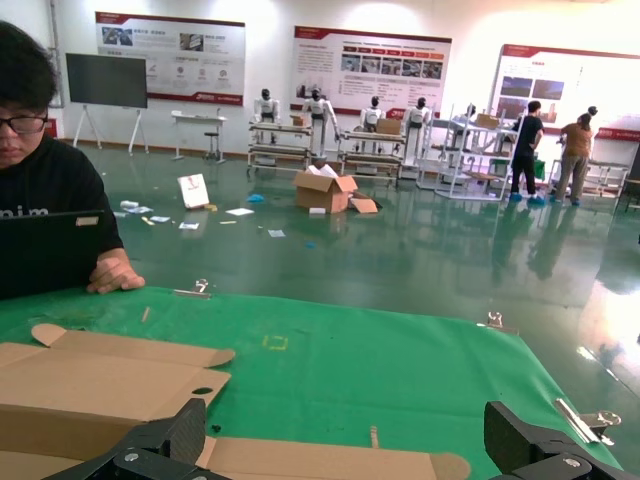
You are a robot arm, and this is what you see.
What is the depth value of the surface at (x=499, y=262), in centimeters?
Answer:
Roughly 334 centimetres.
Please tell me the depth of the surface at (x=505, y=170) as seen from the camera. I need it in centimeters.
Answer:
It's about 517 centimetres away.
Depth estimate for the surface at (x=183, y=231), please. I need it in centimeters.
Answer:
That's 359 centimetres.
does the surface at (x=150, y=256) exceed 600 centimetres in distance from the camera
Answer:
no
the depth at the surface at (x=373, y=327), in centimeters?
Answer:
72 centimetres.
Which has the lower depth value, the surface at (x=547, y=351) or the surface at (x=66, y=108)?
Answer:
Looks like the surface at (x=547, y=351).
